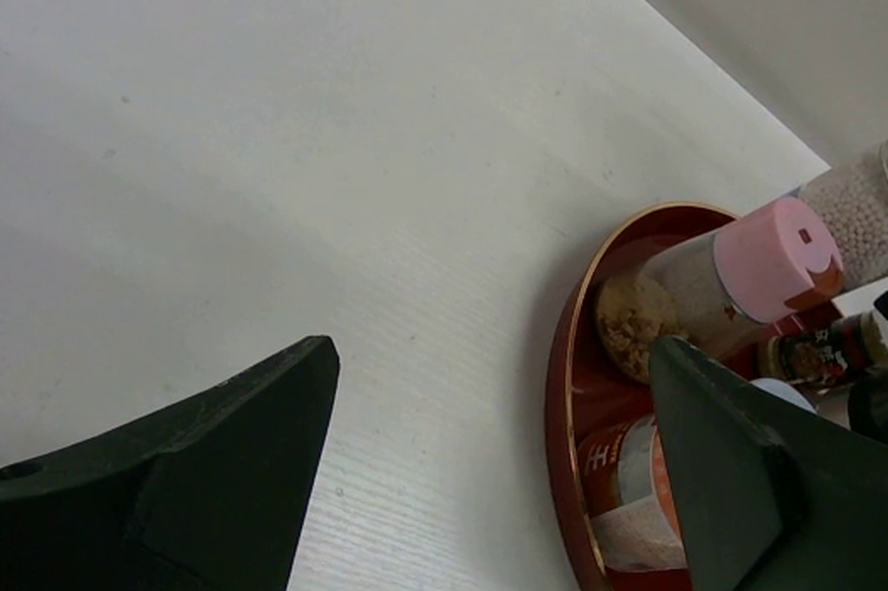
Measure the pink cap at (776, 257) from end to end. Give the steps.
Actual size ≈ 4.6 cm
Opposite edges: (753, 211), (802, 310)
Size in pixels = √((802 − 753)² + (310 − 211)²) = 110 px
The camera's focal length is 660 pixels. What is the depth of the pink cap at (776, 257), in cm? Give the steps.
Distance from the camera = focal length × actual size / size in pixels = 660 × 4.6 / 110 = 27.6 cm
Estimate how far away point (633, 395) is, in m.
0.336
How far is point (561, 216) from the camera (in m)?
0.363
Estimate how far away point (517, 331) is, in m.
0.313
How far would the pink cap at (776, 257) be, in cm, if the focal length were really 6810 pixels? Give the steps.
Distance from the camera = focal length × actual size / size in pixels = 6810 × 4.6 / 110 = 284.8 cm
